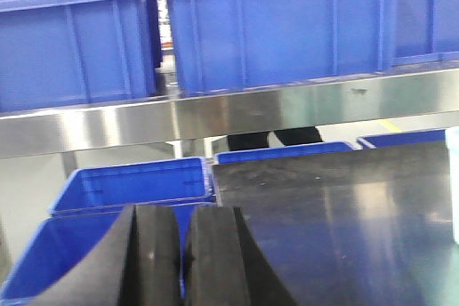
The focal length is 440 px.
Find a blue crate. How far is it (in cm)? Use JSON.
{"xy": [303, 22], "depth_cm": 62.3}
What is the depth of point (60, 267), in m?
1.052
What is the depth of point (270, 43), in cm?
63.1
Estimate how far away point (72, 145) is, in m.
0.611
